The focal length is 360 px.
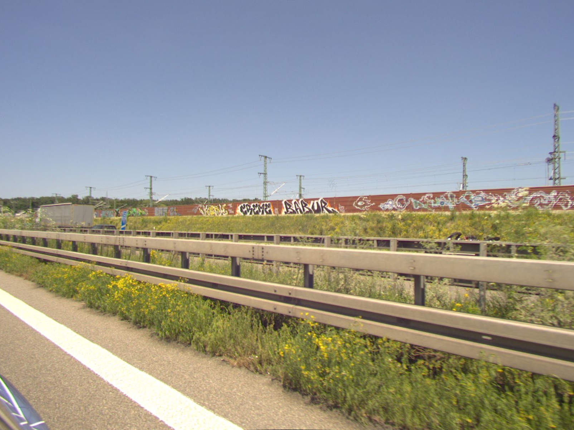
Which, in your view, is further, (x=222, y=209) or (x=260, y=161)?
(x=260, y=161)

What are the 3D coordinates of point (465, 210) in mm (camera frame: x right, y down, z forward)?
(17288, -452, 34474)

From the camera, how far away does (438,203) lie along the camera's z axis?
3618cm

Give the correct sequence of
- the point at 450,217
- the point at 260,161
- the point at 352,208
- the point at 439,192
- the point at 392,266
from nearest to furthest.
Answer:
the point at 392,266 < the point at 450,217 < the point at 439,192 < the point at 352,208 < the point at 260,161

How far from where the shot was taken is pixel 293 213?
4771cm

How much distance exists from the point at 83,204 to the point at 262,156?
32052 mm

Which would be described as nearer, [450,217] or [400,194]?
[450,217]

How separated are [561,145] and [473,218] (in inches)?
576

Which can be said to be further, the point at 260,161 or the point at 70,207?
the point at 260,161

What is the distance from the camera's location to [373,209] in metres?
41.1

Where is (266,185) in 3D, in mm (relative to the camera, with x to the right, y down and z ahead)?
(-3734, -5414, 66679)

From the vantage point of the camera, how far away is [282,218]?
48011mm

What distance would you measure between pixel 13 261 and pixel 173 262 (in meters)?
5.27

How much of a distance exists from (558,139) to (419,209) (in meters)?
16.2

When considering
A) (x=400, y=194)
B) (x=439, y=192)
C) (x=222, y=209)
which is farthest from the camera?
(x=222, y=209)

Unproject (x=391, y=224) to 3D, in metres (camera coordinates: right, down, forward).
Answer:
(10.76, 0.92, 36.46)

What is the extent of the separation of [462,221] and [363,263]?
73.1 feet

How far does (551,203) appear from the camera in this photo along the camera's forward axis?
2990 cm

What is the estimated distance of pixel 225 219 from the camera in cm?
5533

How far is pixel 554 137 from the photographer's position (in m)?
36.1

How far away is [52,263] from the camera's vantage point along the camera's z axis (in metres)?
9.60

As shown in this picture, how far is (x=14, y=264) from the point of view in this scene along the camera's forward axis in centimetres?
1021

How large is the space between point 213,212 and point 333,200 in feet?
82.0
